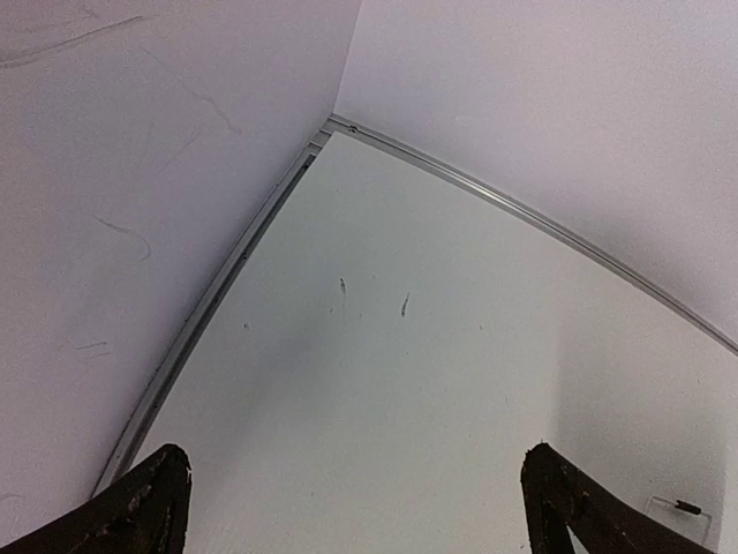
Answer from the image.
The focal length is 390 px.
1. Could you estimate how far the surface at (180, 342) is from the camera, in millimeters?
about 315 millimeters
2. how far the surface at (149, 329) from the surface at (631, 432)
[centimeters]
about 51.3 centimeters
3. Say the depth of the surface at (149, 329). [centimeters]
about 26.5 centimeters
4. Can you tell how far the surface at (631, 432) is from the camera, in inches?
about 14.3 inches
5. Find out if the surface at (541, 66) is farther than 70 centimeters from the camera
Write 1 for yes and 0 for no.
0
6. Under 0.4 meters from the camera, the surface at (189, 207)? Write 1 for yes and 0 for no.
1
